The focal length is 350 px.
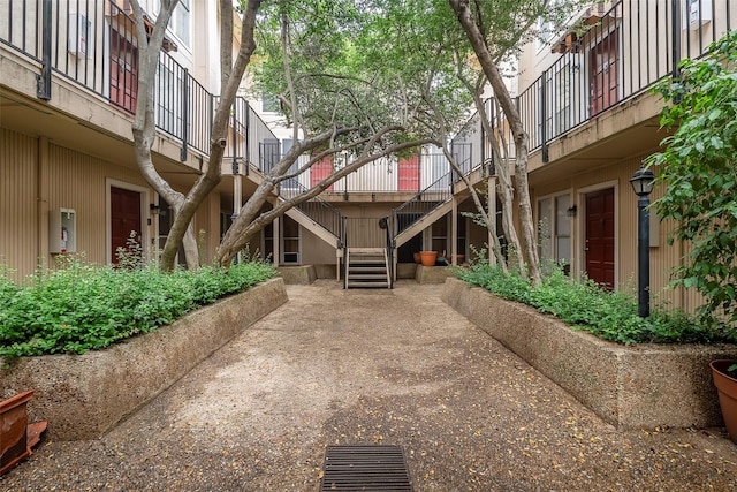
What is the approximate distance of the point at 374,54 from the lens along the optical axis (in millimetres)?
6578

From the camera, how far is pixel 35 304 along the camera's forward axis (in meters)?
2.34

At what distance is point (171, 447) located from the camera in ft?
6.94

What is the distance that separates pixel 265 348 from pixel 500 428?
2.60m

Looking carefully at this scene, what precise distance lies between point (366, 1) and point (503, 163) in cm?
367

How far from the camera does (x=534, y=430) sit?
229 centimetres

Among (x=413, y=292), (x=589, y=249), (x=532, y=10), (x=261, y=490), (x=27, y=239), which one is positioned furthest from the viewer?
(x=413, y=292)

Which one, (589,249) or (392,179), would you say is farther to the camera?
(392,179)

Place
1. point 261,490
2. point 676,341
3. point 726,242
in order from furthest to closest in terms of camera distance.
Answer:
1. point 676,341
2. point 726,242
3. point 261,490

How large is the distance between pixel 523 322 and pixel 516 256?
152 cm

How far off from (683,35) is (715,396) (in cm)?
499

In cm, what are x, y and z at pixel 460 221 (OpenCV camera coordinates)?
(320, -85, 1241)

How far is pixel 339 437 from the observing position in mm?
2225

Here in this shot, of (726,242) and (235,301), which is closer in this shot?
(726,242)

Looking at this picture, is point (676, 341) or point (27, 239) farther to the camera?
point (27, 239)

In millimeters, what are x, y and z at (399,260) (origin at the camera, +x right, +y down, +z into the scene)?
(1151, 565, 13375)

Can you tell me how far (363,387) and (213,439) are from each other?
1.18 meters

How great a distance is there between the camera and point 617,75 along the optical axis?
5.34 metres

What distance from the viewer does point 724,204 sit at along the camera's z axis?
206cm

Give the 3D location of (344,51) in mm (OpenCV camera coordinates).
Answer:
(-495, -4081, 7434)

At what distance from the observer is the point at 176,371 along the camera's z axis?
3020 millimetres

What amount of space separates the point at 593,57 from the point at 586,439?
22.1ft

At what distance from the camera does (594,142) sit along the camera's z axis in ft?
15.0
